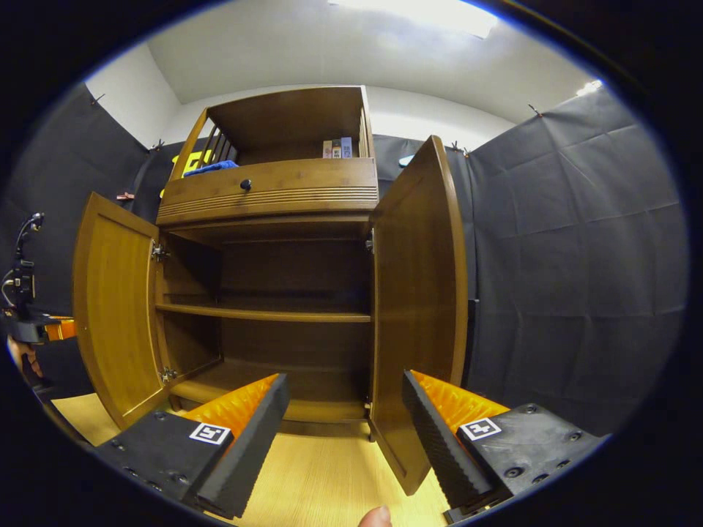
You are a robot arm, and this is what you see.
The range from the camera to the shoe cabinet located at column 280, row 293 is 31 in.
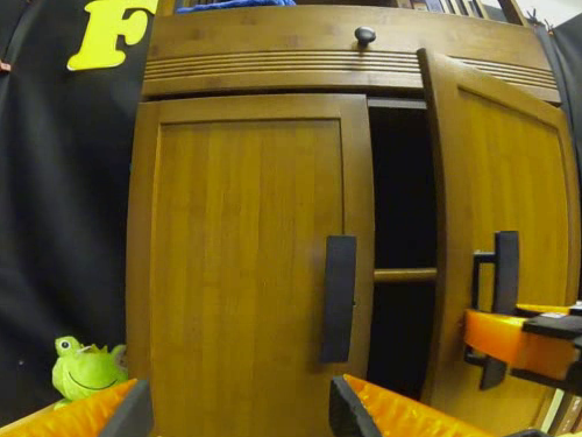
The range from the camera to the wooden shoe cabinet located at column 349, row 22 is 17 in.
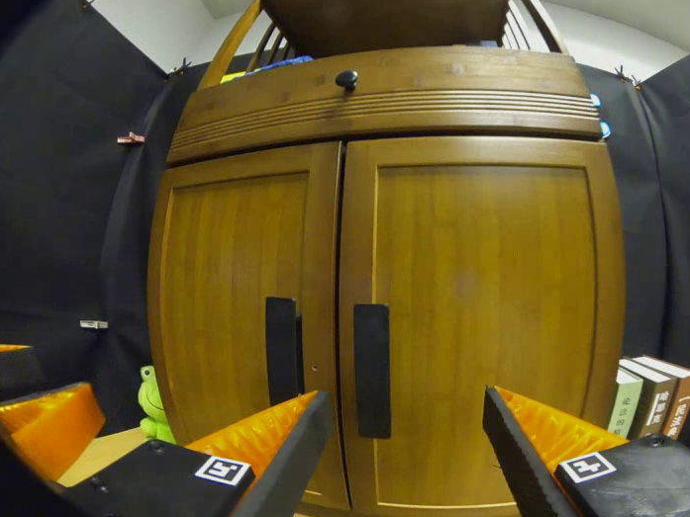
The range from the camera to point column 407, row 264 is 11 in.
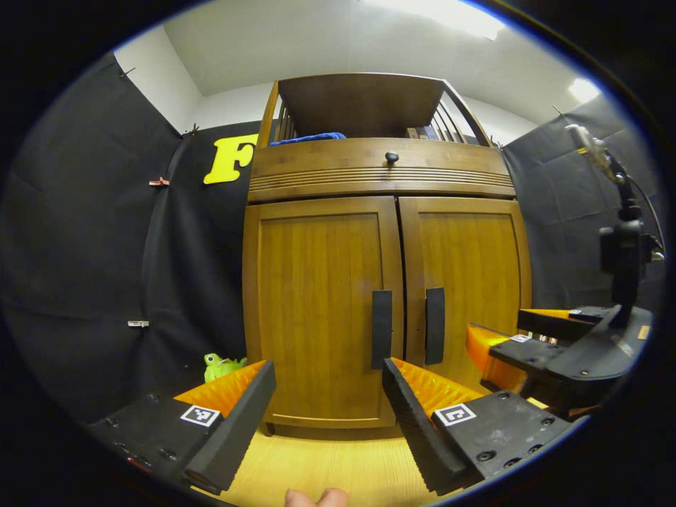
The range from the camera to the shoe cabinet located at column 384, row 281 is 15 in.
